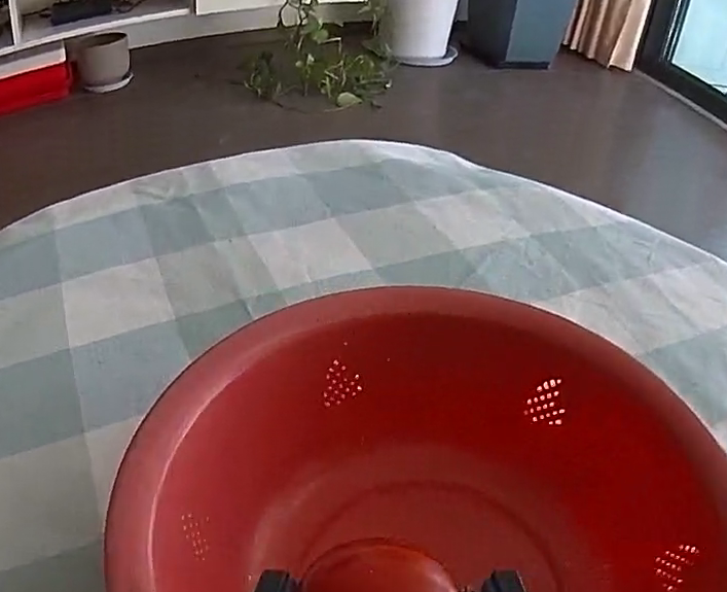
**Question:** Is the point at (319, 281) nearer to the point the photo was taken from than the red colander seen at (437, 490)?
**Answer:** no

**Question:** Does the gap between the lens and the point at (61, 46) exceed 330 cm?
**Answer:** no

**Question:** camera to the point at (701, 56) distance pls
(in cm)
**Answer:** 239.7 cm

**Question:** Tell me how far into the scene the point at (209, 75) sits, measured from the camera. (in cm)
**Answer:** 183.3 cm

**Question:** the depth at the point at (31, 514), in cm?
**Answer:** 22.4 cm

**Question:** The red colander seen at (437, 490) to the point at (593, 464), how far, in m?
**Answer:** 0.063 m

